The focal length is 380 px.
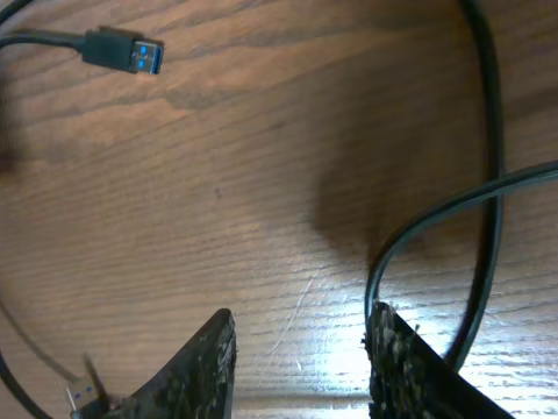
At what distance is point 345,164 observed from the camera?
0.459ft

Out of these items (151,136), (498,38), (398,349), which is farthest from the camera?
(151,136)

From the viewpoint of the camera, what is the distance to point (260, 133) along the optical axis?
152mm

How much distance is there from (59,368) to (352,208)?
0.581 feet

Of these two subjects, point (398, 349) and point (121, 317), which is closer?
point (398, 349)

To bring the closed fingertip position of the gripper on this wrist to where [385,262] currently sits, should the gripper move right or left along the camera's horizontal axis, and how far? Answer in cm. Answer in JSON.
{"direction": "right", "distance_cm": 3.5}

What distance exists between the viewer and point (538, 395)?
120 millimetres

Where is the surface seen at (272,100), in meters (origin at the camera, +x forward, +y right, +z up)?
(0.150, -0.002, 0.043)

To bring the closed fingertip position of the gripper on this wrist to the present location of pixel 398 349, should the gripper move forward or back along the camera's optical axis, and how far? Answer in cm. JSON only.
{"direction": "back", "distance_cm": 2.5}

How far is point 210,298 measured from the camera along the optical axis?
6.49 inches

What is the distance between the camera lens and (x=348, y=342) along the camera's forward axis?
0.469 feet

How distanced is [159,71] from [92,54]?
35 mm

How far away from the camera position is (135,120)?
0.576 ft

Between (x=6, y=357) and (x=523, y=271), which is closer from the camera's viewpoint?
(x=523, y=271)

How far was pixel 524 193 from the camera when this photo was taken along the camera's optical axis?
0.389ft

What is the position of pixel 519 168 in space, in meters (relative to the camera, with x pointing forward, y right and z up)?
(0.119, 0.078, 0.013)

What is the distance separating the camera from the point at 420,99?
12.9 centimetres

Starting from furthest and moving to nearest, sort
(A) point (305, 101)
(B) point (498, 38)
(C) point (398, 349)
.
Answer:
(A) point (305, 101) > (B) point (498, 38) > (C) point (398, 349)

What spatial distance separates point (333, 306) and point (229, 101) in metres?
0.093

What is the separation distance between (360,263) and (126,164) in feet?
0.383

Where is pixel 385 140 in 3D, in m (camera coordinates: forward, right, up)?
(0.134, 0.038, 0.025)

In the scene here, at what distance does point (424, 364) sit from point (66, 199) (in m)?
0.188

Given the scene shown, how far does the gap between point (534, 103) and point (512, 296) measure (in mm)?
63

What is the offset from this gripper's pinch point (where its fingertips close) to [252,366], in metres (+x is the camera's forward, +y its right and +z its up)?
(0.064, -0.014, -0.031)

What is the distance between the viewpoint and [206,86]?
0.527 ft

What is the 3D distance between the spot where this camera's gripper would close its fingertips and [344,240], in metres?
0.056

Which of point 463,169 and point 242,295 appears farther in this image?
point 242,295
